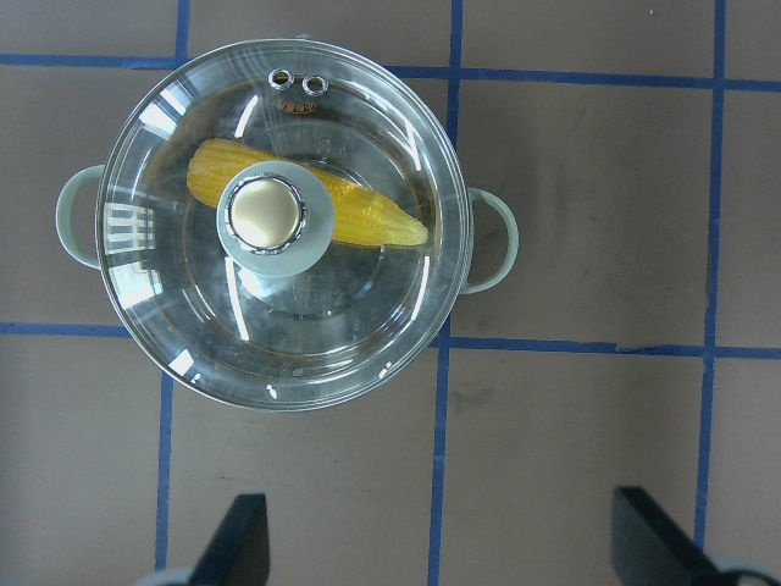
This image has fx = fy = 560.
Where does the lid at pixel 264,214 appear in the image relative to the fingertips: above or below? above
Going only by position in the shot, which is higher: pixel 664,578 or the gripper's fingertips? the gripper's fingertips
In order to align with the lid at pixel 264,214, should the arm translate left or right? left
